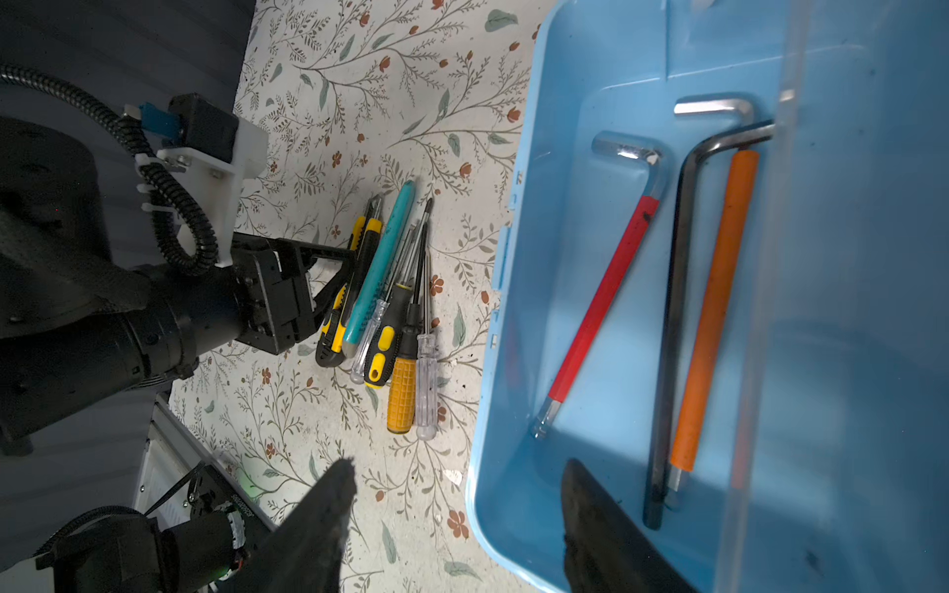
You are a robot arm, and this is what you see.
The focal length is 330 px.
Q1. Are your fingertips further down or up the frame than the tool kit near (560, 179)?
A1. down

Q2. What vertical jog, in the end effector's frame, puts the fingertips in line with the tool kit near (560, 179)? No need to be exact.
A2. 5 cm up

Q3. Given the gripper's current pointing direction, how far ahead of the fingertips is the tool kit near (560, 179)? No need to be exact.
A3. 16 cm

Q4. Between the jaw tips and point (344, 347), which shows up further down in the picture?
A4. the jaw tips

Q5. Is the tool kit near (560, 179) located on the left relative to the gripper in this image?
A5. nope

